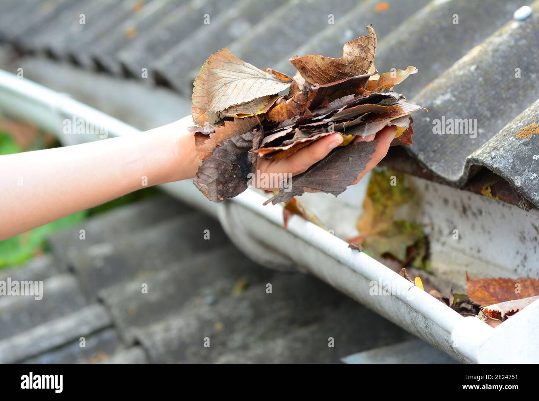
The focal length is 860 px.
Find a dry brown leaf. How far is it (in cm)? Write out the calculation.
Pixel: (330, 172)
Endpoints: (264, 204), (375, 148)
Span in pixels = √((375 - 264)² + (204 - 148)²) = 124 px
True span ≈ 10.9 cm
Depth = focal length · true span / span in pixels = 860 · 10.9 / 124 = 75.6 cm
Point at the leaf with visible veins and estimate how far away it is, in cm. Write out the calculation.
Pixel: (229, 85)
Endpoints: (192, 97), (289, 77)
Span in pixels = √((289 - 192)² + (97 - 77)²) = 99 px
True span ≈ 9.2 cm
Depth = focal length · true span / span in pixels = 860 · 9.2 / 99 = 79.9 cm
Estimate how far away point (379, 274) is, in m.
0.778
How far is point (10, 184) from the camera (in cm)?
75.7
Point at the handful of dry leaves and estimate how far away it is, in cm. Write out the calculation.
Pixel: (293, 118)
Endpoints: (194, 137), (419, 106)
Span in pixels = √((419 - 194)² + (137 - 106)²) = 227 px
True span ≈ 20.3 cm
Depth = focal length · true span / span in pixels = 860 · 20.3 / 227 = 76.9 cm
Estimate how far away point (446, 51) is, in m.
0.996
